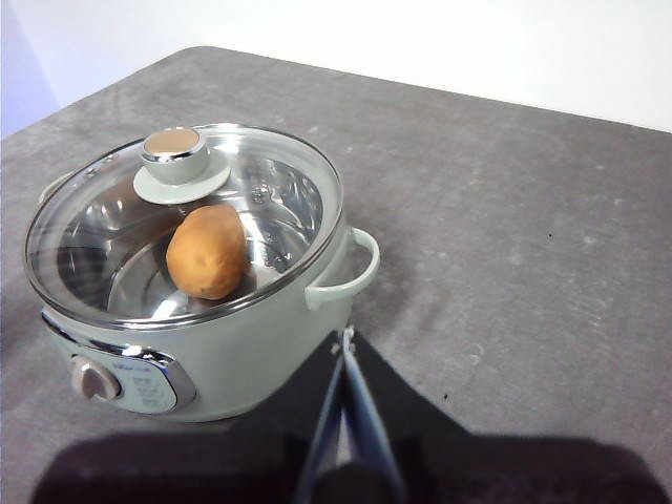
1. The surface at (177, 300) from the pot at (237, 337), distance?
5.2 inches
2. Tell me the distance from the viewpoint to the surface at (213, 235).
15.4 inches
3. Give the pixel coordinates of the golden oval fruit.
no golden oval fruit in this image
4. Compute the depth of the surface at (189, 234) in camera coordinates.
15.4 inches
